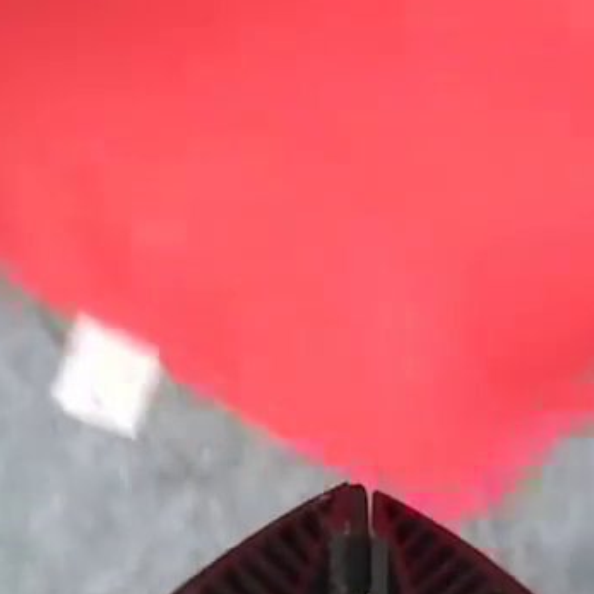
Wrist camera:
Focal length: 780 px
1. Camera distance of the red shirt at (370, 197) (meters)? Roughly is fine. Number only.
0.16
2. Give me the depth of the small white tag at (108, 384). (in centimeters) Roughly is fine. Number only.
18
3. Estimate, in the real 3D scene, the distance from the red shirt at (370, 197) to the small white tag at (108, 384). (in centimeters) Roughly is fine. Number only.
8
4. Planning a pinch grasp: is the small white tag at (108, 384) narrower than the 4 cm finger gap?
yes
